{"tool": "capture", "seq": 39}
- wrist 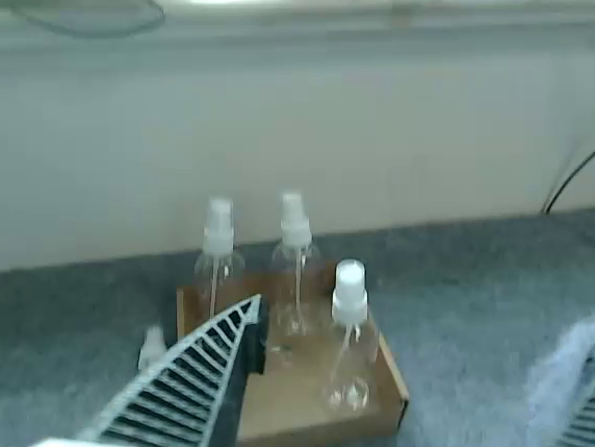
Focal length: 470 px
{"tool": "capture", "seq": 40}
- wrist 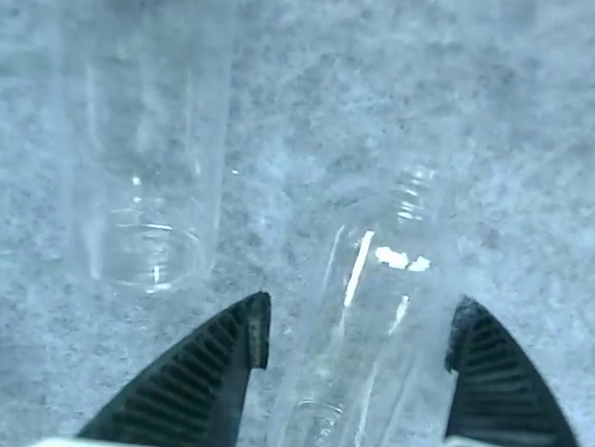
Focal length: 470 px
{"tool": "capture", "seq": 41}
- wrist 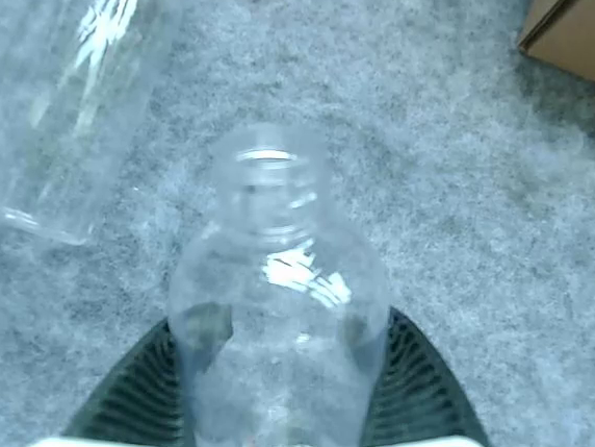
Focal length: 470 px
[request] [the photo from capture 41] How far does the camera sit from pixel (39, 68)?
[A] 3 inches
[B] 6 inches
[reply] B
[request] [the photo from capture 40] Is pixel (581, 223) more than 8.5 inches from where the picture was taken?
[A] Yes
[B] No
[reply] B
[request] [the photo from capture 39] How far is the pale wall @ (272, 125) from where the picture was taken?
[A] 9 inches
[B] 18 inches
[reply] B
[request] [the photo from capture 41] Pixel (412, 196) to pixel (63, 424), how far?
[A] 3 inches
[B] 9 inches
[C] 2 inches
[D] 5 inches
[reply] D
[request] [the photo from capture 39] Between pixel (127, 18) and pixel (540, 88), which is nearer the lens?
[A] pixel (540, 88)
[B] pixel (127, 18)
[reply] B
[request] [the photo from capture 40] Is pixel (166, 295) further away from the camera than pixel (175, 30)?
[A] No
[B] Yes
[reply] B
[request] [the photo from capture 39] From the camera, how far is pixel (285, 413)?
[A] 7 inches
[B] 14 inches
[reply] B
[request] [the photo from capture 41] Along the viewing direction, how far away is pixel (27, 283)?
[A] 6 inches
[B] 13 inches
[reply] A
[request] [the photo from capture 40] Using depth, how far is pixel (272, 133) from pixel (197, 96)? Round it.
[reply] 1 inch
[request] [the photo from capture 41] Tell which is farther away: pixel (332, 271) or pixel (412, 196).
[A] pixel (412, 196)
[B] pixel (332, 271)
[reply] A
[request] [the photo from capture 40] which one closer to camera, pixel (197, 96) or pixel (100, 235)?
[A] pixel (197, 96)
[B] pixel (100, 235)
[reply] A
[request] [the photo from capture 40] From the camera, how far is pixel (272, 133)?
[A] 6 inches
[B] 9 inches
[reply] A
